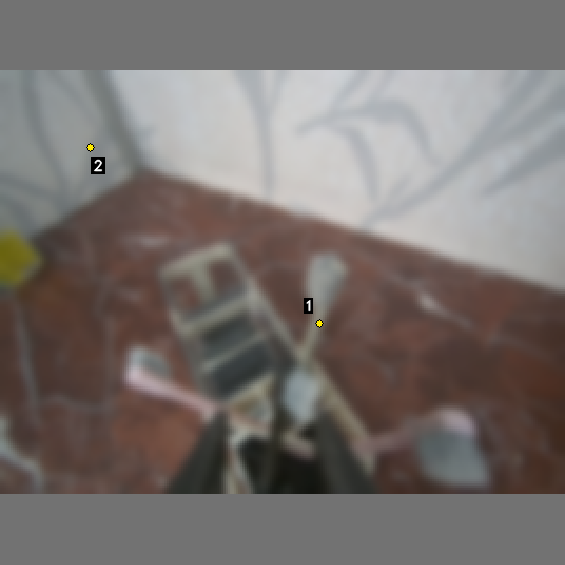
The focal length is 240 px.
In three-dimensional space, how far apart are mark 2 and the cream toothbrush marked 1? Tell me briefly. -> Around 67 cm.
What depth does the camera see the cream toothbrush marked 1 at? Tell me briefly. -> It's roughly 13 cm from the lens.
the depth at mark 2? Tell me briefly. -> It's about 52 cm away.
